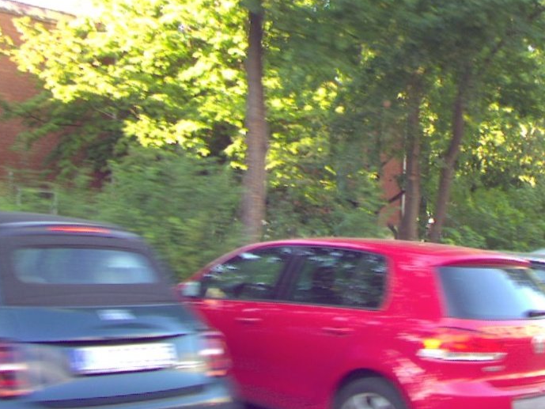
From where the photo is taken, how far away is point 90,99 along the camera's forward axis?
22.7 m

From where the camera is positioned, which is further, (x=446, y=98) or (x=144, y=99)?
(x=144, y=99)

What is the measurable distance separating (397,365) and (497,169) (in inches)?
1461

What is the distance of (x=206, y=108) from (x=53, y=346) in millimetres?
19276

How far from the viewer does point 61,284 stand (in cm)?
370

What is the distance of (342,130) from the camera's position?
1360 cm

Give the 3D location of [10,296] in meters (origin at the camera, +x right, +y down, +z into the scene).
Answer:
(-1.21, 0.41, 3.52)

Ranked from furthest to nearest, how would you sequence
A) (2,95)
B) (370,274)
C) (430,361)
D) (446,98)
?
(2,95)
(446,98)
(370,274)
(430,361)

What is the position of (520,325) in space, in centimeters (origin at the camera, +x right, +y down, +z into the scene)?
(155, 74, 504)

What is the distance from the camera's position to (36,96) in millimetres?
22435

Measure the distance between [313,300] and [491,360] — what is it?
128 centimetres

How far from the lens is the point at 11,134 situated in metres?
25.3

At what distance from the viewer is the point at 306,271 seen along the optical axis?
5.74 metres

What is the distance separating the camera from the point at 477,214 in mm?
14932

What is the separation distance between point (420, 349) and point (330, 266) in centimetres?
99

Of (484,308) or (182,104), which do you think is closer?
(484,308)

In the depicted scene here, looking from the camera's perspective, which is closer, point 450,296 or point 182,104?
point 450,296

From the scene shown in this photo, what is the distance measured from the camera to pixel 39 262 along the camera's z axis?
11.9 ft

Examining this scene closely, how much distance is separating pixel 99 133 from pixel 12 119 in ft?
11.0

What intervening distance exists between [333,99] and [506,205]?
4058mm

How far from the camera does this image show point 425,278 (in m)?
5.08

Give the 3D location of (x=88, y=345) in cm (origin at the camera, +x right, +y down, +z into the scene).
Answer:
(-84, 62, 349)

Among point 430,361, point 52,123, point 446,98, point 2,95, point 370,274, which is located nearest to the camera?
point 430,361
